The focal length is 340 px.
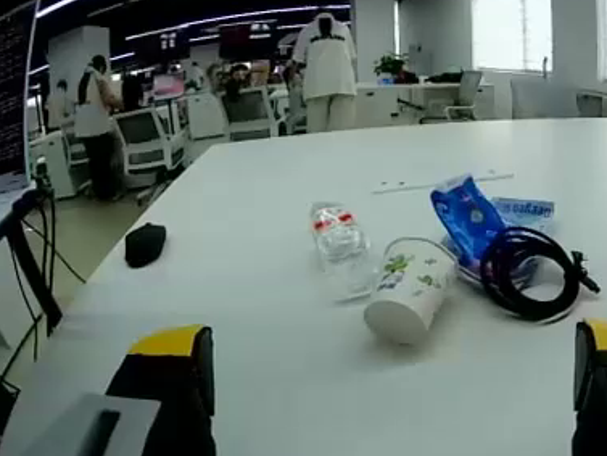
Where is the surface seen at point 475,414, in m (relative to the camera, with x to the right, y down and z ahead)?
(0.108, 0.137, 0.191)

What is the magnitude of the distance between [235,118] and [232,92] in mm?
243

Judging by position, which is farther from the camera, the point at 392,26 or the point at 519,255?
the point at 392,26

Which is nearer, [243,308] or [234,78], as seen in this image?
[243,308]

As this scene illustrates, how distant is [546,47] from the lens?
247.9 cm

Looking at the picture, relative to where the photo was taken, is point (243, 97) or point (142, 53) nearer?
point (243, 97)

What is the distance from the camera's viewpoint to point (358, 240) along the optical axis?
0.390 meters

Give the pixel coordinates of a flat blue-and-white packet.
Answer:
(527,210)

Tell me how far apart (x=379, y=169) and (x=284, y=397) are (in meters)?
0.554

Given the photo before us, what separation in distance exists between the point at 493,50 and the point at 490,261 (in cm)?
450.7

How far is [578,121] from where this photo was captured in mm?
991

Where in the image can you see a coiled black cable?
(527, 271)

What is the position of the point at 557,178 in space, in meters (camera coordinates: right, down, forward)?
(0.492, -0.086, 0.523)

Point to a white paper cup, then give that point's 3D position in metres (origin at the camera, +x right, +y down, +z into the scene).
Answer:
[409,290], at (0.081, 0.050, 0.254)

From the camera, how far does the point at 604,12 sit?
5.002 feet

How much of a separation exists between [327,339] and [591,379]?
0.250 metres

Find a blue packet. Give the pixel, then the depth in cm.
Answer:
(472, 216), 35.1 cm

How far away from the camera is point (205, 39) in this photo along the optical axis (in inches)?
200.25

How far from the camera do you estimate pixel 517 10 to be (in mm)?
2741

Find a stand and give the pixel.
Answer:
(41, 263)

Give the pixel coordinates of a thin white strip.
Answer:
(440, 182)

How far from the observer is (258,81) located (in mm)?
2512

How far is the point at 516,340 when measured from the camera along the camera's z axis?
23.8cm
